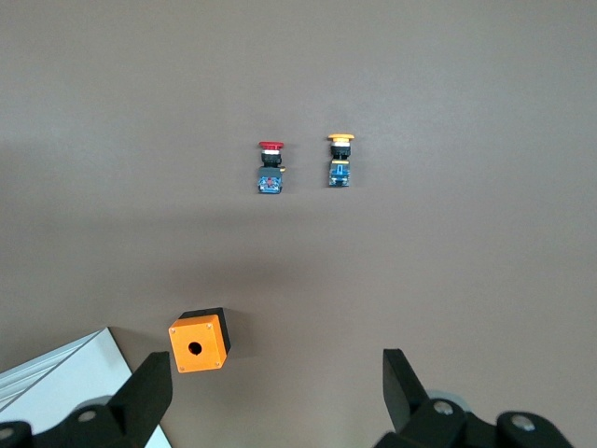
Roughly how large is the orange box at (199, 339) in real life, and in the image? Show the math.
Real size ≈ 9.7 cm
Edges: (195, 310), (204, 369)
Apparent size = √((204 − 195)² + (369 − 310)²) = 60 px
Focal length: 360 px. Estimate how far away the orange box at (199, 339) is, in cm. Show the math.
Depth = focal length × real size ÷ apparent size = 360 × 9.7 ÷ 60 = 58.2 cm
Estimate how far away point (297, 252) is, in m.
0.591
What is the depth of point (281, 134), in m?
0.562
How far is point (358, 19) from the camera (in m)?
0.527
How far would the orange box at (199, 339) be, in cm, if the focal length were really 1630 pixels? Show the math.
Depth = focal length × real size ÷ apparent size = 1630 × 9.7 ÷ 60 = 263.5 cm
